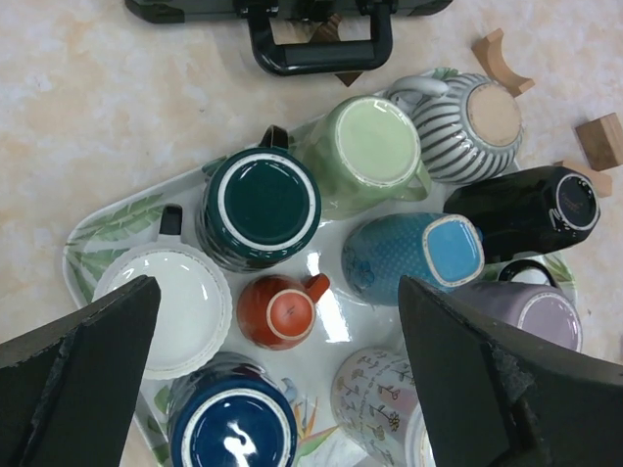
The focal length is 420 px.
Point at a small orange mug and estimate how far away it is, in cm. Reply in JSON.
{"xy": [276, 303], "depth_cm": 31.5}
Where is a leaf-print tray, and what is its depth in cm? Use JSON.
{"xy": [357, 325], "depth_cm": 38.9}
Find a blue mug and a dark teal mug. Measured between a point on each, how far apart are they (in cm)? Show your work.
Blue mug: pixel (420, 246), depth ≈ 29.9 cm
Dark teal mug: pixel (259, 214), depth ≈ 29.1 cm
Gap in the image plane ≈ 11.6 cm
Depth gap = 29.9 − 29.1 = 0.8 cm
Distance = √(gap in the image plane² + depth gap²) = √(11.6² + 0.8²) = 11.6 cm
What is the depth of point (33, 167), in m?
0.339
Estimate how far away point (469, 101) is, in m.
0.369
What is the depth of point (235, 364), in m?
0.305
